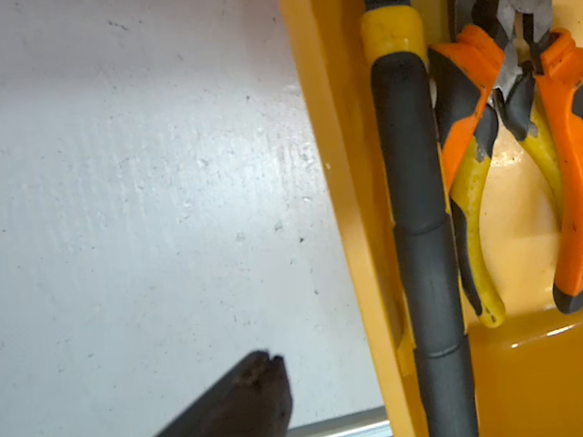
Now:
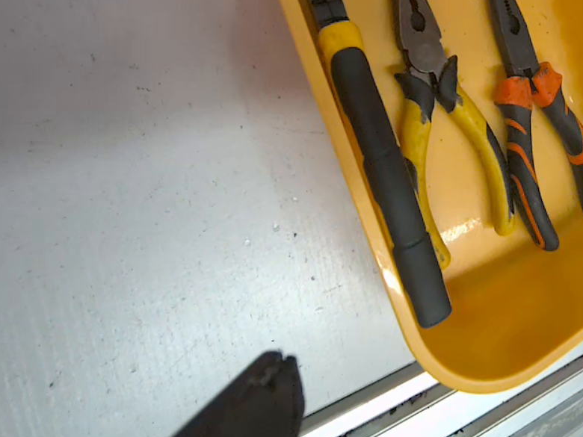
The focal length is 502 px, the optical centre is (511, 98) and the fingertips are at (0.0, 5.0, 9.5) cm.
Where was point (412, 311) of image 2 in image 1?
[421, 434]
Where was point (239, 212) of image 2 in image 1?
[233, 203]
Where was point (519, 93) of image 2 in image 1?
out of view
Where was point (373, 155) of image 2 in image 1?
[411, 226]
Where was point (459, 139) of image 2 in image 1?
[529, 165]
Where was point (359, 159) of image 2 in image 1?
[388, 219]
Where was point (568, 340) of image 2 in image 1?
out of view
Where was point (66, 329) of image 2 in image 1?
[9, 300]
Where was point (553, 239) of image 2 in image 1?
out of view
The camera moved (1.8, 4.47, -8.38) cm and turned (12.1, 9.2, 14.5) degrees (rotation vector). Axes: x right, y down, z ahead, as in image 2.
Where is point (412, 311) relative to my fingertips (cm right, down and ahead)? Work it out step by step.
Same point in image 1: (421, 434)
Lens distortion: small
Corrected for the turn = (421, 434) rotated by (-12.1, -9.2, -14.5) degrees = (433, 658)
Shift in y = 658 - 311 = 347 px
Pixels from centre = 658 - 98 = 560 px
Depth = (focal length * move down - pixels from centre * move ahead) / shift = (502 * 4.47 - 560 * (-8.38)) / 347 = (2243.94 - (-4692.8)) / 347 = 6936.74 / 347 = 20.0 cm
Right of the camera ~ -3.9 cm
Down from the camera ~ 8.0 cm
Offset = (right, down, depth) - fingertips = (-3.9, 8.0, 20.0) - (0.0, 5.0, 9.5) = (-3.9, 3.0, 10.5) cm
Between the fingers? no
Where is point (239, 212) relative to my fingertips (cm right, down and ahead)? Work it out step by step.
Same point in image 1: (233, 203)
Lens distortion: small
Corrected for the turn = (233, 203) rotated by (-12.1, -9.2, -14.5) degrees = (143, 434)
Shift in y = 434 - 212 = 222 px
Pixels from centre = 434 - 98 = 336 px
Depth = (focal length * move down - pixels from centre * move ahead) / shift = (502 * 4.47 - 336 * (-8.38)) / 222 = (2243.94 - (-2815.68)) / 222 = 5059.62 / 222 = 22.8 cm
Right of the camera ~ -12.4 cm
Down from the camera ~ 4.9 cm
Offset = (right, down, depth) - fingertips = (-12.4, 4.9, 22.8) - (0.0, 5.0, 9.5) = (-12.4, -0.1, 13.3) cm
Between the fingers? no
